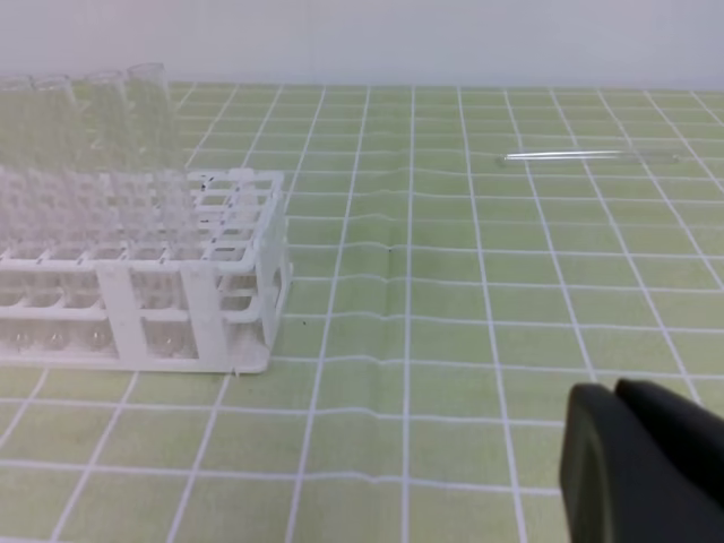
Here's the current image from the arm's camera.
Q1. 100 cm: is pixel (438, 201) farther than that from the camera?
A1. No.

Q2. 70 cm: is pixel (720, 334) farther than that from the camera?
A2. No.

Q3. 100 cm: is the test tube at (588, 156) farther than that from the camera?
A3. No.

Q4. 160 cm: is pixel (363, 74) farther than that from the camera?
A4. No.

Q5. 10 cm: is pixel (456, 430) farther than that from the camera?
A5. Yes.

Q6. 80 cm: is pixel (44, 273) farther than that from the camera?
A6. No.

